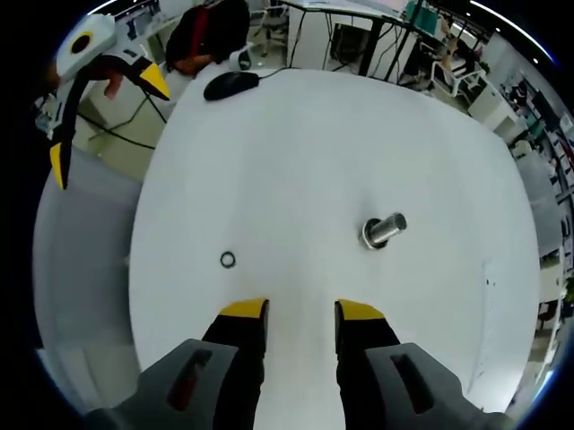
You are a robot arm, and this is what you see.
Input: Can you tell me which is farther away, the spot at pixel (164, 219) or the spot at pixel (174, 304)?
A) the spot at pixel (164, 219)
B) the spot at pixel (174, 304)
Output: A
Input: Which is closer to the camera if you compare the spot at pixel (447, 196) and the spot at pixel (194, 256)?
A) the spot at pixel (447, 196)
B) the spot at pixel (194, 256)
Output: B
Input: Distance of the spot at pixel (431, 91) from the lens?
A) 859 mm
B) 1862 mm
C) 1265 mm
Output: C
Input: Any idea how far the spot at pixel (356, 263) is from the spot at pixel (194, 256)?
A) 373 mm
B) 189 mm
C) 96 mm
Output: B
